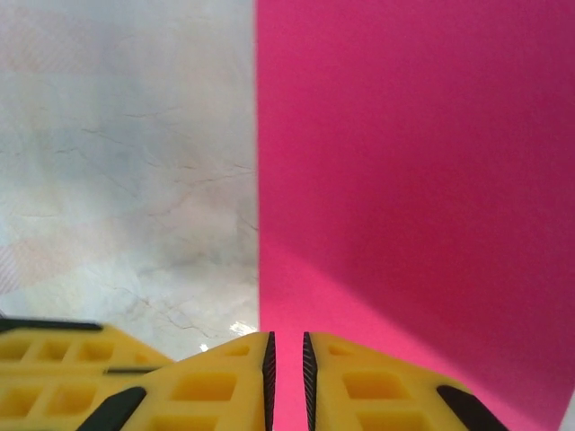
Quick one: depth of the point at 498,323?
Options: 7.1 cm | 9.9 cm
9.9 cm
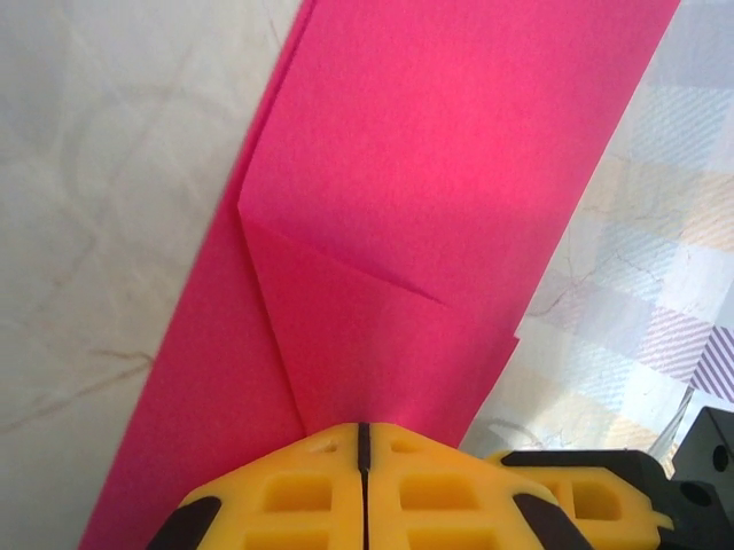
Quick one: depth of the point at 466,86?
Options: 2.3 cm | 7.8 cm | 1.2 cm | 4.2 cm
7.8 cm
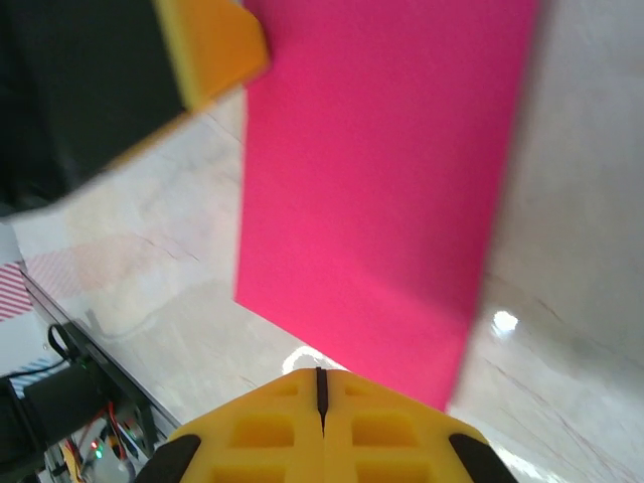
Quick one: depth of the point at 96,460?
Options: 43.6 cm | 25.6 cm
43.6 cm
